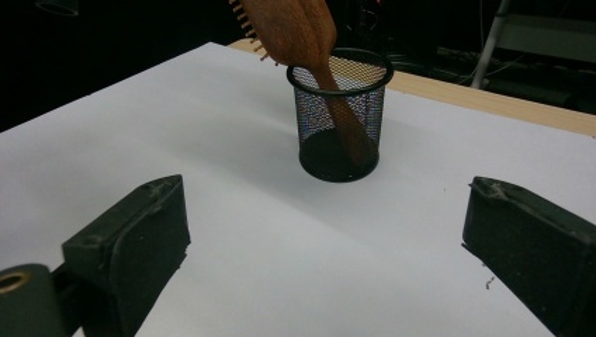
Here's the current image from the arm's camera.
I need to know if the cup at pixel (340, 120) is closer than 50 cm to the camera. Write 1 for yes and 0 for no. 1
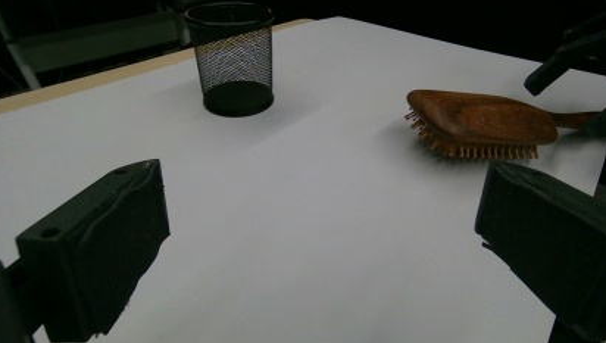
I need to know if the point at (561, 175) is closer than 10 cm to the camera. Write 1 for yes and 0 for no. 0
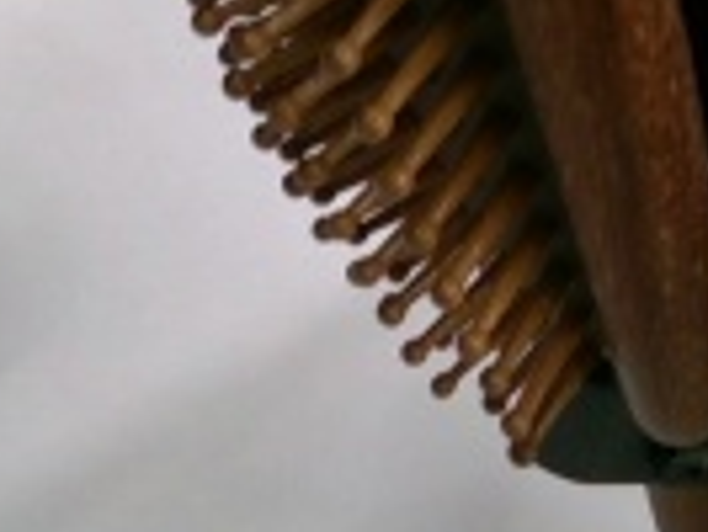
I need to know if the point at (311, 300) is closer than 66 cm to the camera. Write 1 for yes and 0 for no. 1
